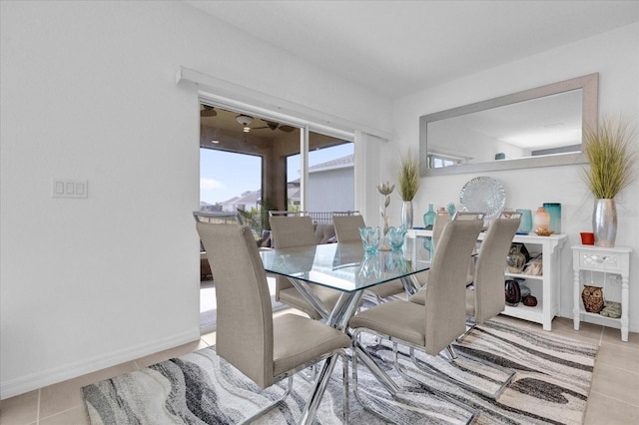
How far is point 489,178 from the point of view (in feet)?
11.4

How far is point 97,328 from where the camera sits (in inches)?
81.1

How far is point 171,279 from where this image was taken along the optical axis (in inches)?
94.6

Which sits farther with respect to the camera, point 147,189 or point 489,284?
point 147,189

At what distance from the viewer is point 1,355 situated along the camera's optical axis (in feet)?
5.74

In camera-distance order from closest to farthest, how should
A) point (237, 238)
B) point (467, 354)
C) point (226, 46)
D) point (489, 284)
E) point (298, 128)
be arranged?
point (237, 238), point (489, 284), point (467, 354), point (226, 46), point (298, 128)

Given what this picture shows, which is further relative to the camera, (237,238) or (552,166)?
(552,166)

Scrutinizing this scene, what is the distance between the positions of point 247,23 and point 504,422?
3286mm

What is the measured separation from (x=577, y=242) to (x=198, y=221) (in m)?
3.38

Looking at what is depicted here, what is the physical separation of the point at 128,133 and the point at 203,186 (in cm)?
73

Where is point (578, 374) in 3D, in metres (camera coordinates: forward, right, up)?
(1.93, 1.60, -1.00)

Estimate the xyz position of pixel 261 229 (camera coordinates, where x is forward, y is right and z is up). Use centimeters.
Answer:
(327, -61, -18)

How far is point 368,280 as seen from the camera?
1.37 metres

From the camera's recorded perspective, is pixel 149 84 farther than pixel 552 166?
No

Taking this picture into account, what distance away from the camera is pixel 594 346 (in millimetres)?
2340

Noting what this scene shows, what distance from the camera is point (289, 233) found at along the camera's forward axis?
2502 mm

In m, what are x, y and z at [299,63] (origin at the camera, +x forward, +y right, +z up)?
(3.29, -0.22, 1.58)

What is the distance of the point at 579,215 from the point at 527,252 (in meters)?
0.55

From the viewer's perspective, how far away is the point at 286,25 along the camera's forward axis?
8.92ft

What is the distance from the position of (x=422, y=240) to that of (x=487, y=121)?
1703 millimetres

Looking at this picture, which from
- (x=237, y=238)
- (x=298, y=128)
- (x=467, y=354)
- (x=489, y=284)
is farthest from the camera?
(x=298, y=128)

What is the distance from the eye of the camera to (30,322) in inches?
72.2

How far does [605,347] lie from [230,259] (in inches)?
112
